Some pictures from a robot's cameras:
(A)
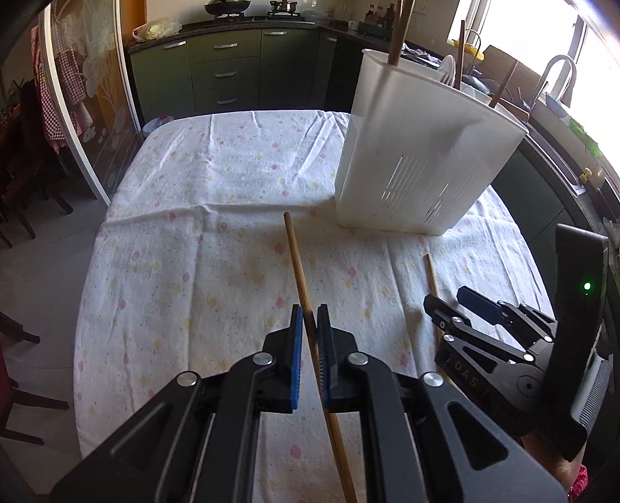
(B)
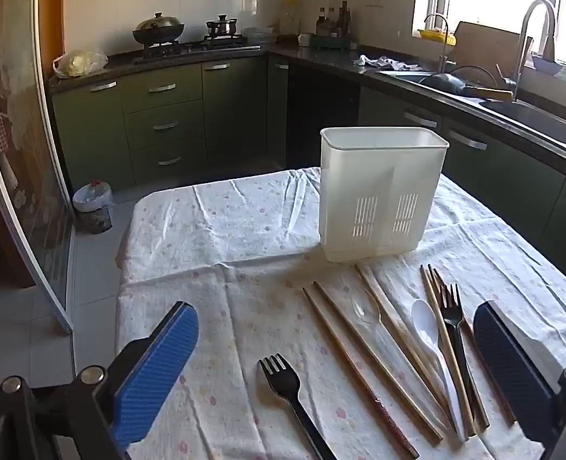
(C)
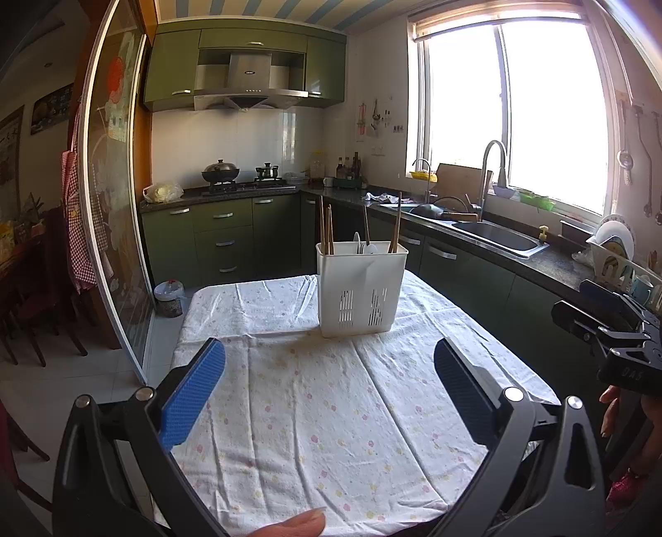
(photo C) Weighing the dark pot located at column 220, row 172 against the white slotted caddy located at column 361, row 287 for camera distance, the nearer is the white slotted caddy.
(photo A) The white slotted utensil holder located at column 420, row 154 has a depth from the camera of 15.2 cm.
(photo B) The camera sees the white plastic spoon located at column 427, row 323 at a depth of 33.0 cm.
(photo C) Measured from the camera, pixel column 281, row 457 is 22.8 cm away.
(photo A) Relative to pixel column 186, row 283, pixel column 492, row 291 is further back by 3.6 cm.
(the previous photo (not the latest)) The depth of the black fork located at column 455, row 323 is 32.0 cm.
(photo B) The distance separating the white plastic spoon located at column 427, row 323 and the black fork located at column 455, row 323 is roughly 3.2 cm.
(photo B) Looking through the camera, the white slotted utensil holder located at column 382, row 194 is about 36.4 cm away.
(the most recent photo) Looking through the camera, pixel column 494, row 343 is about 40.8 cm away.
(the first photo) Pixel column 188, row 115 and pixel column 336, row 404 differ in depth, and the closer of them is pixel column 336, row 404.
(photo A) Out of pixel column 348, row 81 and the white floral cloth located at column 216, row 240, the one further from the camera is pixel column 348, row 81.
